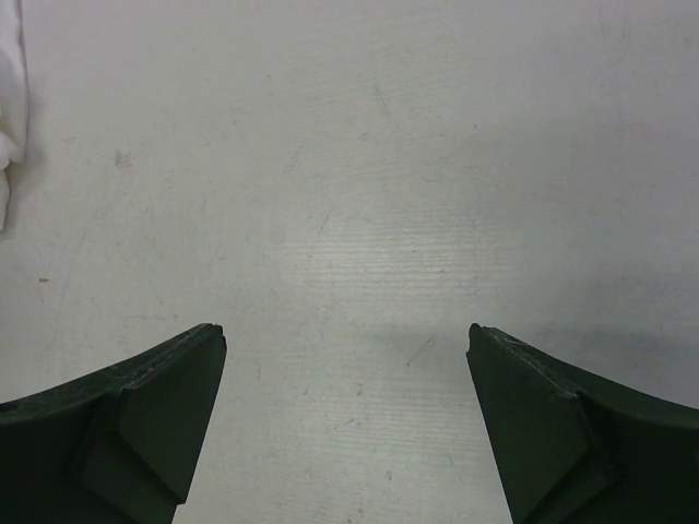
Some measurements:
1. Give me the depth of the surface at (61, 84).
(A) 36.6 centimetres
(B) 54.4 centimetres
A
2. Quick one: the surface at (103, 296) nearer the lens than the surface at (335, 171)?
(A) No
(B) Yes
A
3. Depth to the surface at (214, 472), please.
(A) 61.0 centimetres
(B) 14.2 centimetres
(C) 29.5 centimetres
(D) 6.9 centimetres
C
4. distance camera the surface at (205, 280)
(A) 30.4 centimetres
(B) 263.3 centimetres
(C) 128.2 centimetres
(D) 62.4 centimetres
A
5. checking depth order, the surface at (593, 202) or the surface at (39, 451) nearer the camera?
(A) the surface at (39, 451)
(B) the surface at (593, 202)
A
